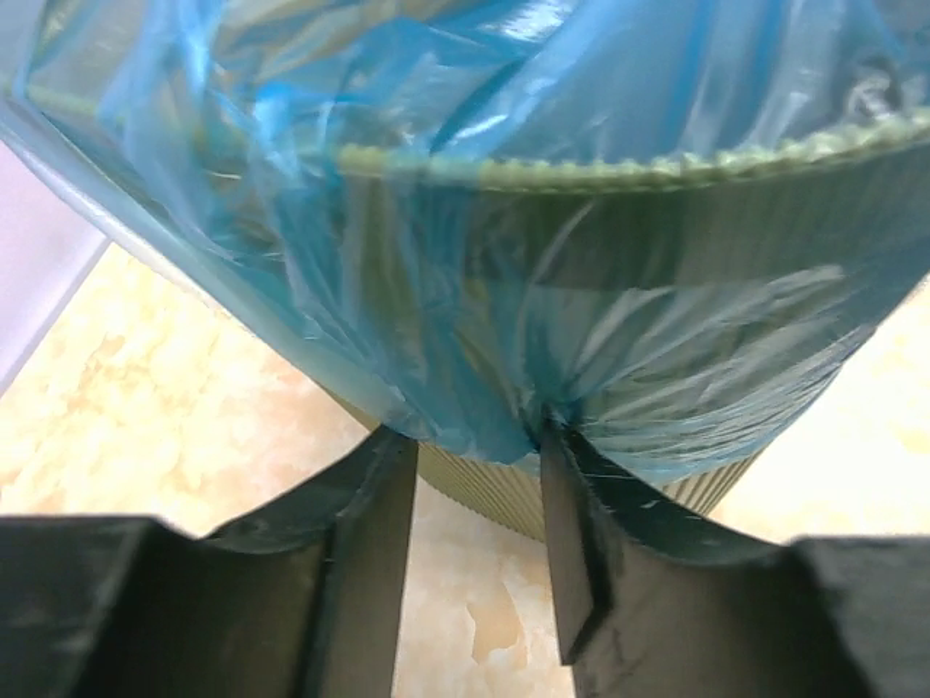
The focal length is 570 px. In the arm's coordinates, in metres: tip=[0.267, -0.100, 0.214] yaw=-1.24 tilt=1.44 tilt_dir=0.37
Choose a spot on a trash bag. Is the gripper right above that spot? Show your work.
Trash bag: at (628, 218)
Spot straight below the gripper: (569, 575)
Error right in the picture ≈ 0.040 m
Error up in the picture ≈ -0.012 m, ignoring height (the point only appears above the landing spot because of the viewpoint)
Picture right, in the arm's axes = (cos(yaw), sin(yaw)) = (cos(-1.24), sin(-1.24)) = (0.325, -0.946)
Picture up, in the arm's axes = (-sin(yaw), cos(yaw)) = (0.946, 0.325)
Move = error right × picture right + error up × picture up = 0.040 × (0.325, -0.946) + (-0.012) × (0.946, 0.325) = (0.002, -0.042) m
Goal = tip + move = (0.267, -0.100) + (0.002, -0.042) = (0.269, -0.142) m
Distance to move = √(0.002² + (-0.042)²) = 0.042 m
Lined up (within 0.02 m)? 0.042 ≥ 0.02, so no
